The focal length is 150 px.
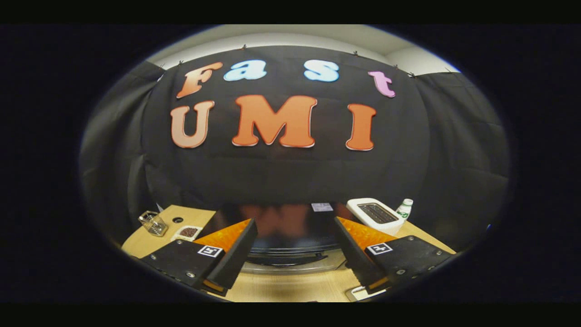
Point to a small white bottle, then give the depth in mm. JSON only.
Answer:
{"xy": [404, 209], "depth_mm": 415}

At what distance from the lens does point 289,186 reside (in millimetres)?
664

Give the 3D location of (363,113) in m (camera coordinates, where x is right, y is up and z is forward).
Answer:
(0.318, 0.296, 0.592)

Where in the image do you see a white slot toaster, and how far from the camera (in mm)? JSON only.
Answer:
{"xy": [375, 214], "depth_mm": 416}

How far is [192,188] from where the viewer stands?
2.182ft

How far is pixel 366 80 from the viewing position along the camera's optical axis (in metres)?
0.547

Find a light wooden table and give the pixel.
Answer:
(290, 287)

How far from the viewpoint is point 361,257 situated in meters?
0.072

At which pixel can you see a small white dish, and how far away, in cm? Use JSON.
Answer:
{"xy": [187, 233], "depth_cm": 42.9}

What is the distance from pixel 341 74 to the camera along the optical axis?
53.9cm

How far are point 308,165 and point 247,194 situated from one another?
12.94 inches

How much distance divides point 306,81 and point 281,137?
1.025 ft

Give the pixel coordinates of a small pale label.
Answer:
[322,206]

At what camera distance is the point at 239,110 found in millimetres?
566

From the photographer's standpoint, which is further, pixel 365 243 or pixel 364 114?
pixel 364 114

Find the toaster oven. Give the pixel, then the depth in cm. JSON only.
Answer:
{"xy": [290, 229], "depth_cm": 29.4}

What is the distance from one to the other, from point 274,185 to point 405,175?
732mm

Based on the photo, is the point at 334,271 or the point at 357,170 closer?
the point at 334,271

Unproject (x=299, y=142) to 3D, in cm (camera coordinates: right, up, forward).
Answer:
(1.9, 12.7, 61.0)

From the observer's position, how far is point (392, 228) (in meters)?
0.320

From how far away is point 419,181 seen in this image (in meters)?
0.700

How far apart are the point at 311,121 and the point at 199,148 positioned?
53.8 cm

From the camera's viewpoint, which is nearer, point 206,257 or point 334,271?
point 206,257
